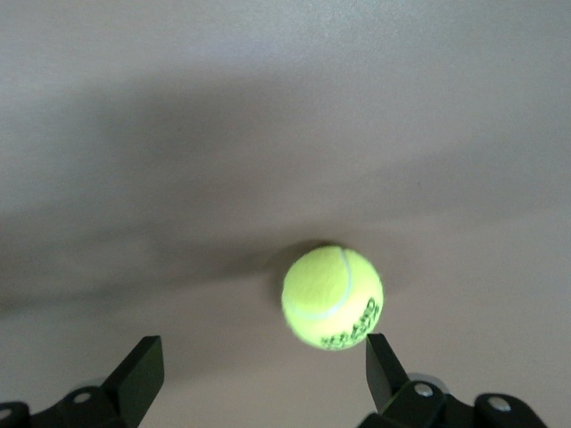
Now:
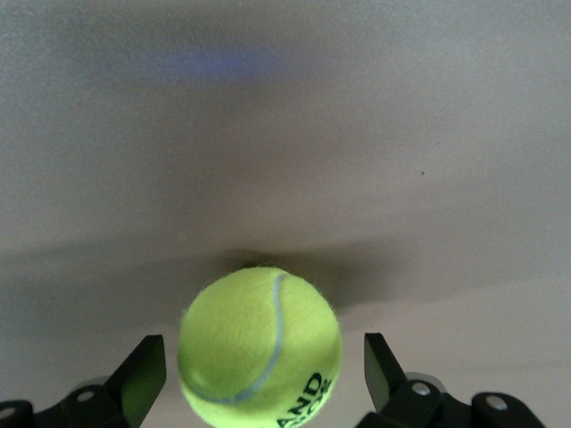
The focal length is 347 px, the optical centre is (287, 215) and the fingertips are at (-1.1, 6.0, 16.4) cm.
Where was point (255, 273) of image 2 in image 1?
[327, 249]
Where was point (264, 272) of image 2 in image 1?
[332, 248]
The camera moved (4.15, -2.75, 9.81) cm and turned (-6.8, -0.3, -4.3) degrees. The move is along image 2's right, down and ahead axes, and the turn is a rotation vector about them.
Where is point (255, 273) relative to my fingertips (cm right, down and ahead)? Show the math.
Same point in image 1: (327, 249)
Lens distortion: small
Without the rotation = (327, 249) rotated by (6.8, 0.3, 4.3) degrees = (328, 211)
Disparity in x = 328 - 255 = 73 px
Pixels from centre = 328 - 287 = 41 px
Depth = (focal length * move right - pixels from centre * move ahead) / disparity = (347 * 4.15 - 41 * 9.81) / 73 = (1440.05 - 402.21) / 73 = 1037.84 / 73 = 14.2 cm
Right of the camera = (x - centre x) * depth / focal length = (255 - 287) * 14.2 / 347 = -1.3 cm
Down from the camera = (y - centre y) * depth / focal length = (273 - 215) * 14.2 / 347 = 2.4 cm
From the fingertips = (right, down, depth) - fingertips = (-1.3, 2.4, 14.2) - (-1.1, 6.0, 16.4) = (-0.2, -3.6, -2.2) cm
Is that point where the fingertips would close? no
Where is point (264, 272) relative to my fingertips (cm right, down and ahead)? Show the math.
Same point in image 1: (332, 248)
Lens distortion: small
Without the rotation = (332, 248) rotated by (6.8, 0.3, 4.3) degrees = (333, 210)
Disparity in x = 333 - 264 = 69 px
Pixels from centre = 333 - 287 = 46 px
Depth = (focal length * move right - pixels from centre * move ahead) / disparity = (347 * 4.15 - 46 * 9.81) / 69 = (1440.05 - 451.26) / 69 = 988.79 / 69 = 14.3 cm
Right of the camera = (x - centre x) * depth / focal length = (264 - 287) * 14.3 / 347 = -0.9 cm
Down from the camera = (y - centre y) * depth / focal length = (272 - 215) * 14.3 / 347 = 2.3 cm
From the fingertips = (right, down, depth) - fingertips = (-0.9, 2.3, 14.3) - (-1.1, 6.0, 16.4) = (0.2, -3.7, -2.1) cm
Is that point where the fingertips would close? no
